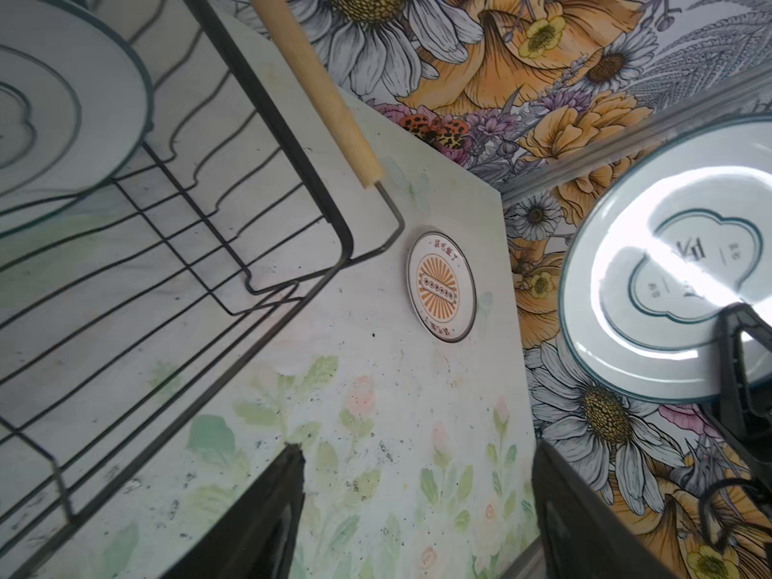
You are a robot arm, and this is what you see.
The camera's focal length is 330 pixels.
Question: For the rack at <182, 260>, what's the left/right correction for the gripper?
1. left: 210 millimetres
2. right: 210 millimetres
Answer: 1.

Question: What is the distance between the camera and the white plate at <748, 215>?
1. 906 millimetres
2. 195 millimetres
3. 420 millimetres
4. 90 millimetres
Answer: 2.

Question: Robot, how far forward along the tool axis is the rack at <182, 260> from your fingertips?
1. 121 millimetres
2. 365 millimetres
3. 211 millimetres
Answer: 3.

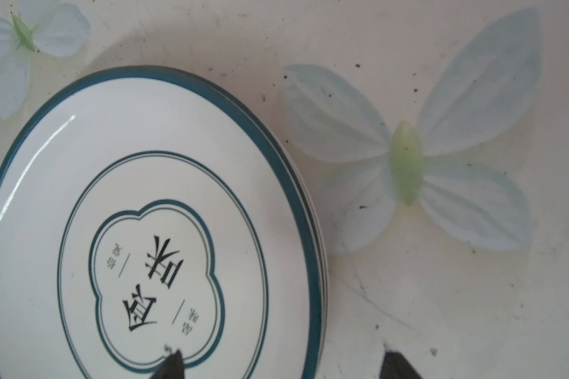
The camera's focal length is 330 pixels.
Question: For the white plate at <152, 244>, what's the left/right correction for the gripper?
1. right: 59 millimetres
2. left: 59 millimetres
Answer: 2.

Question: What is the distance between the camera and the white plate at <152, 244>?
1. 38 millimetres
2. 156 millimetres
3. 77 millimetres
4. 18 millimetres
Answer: 2.

